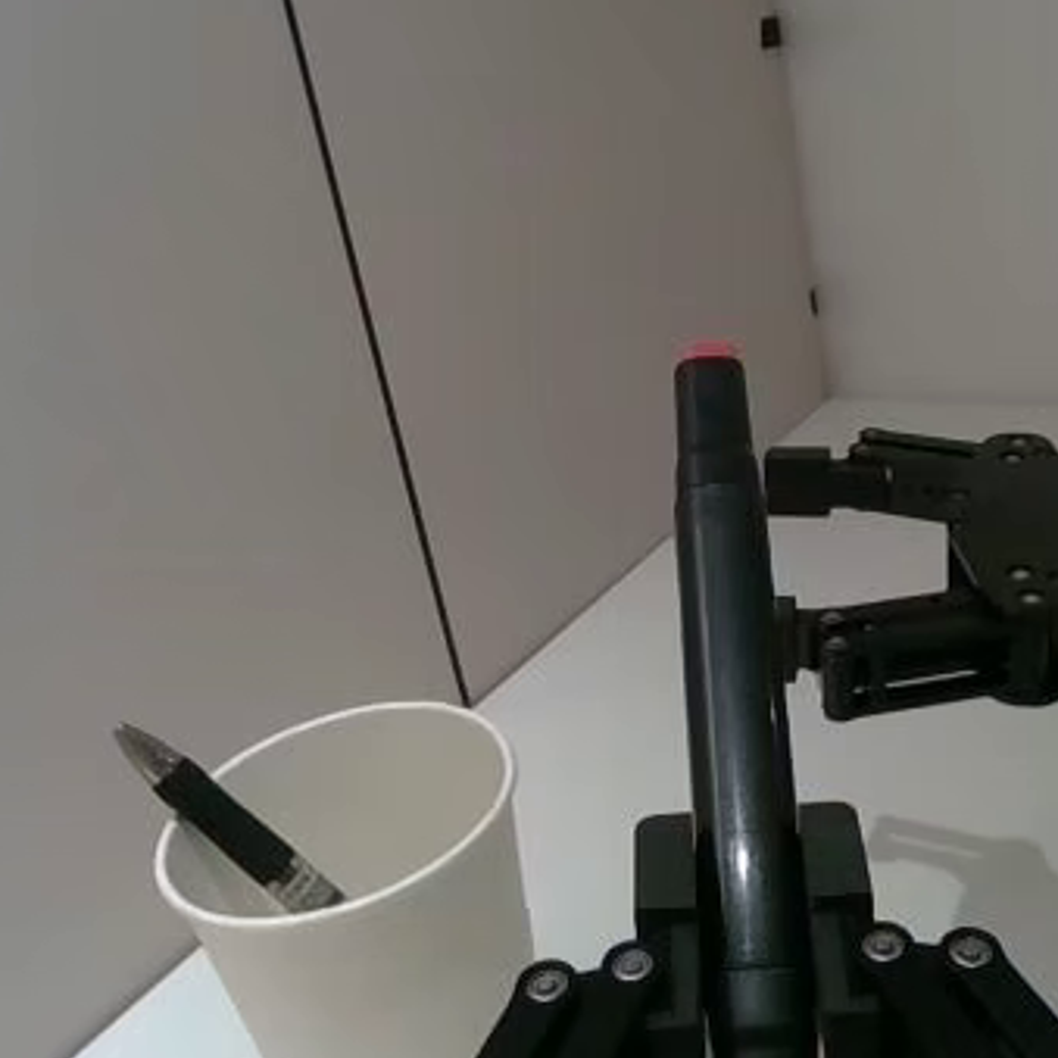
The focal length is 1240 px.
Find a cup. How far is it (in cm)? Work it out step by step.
Location: (369, 940)
Endpoints: (241, 1019), (521, 854)
Size in the image = sqrt((521 - 241)**2 + (1019 - 854)**2) = 325 px
Real size ~ 7.5 cm
Distance = focal length * real size / size in the image = 1240 * 7.5 / 325 = 28.6 cm
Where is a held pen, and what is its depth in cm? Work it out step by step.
Location: (722, 644)
Endpoints: (688, 732), (785, 724)
Size in the image = sqrt((785 - 688)**2 + (732 - 724)**2) = 97 px
Real size ~ 1.3 cm
Distance = focal length * real size / size in the image = 1240 * 1.3 / 97 = 16.6 cm
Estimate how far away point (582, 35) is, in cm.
60.7
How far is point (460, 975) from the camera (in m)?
0.294
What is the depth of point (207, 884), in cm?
30.5
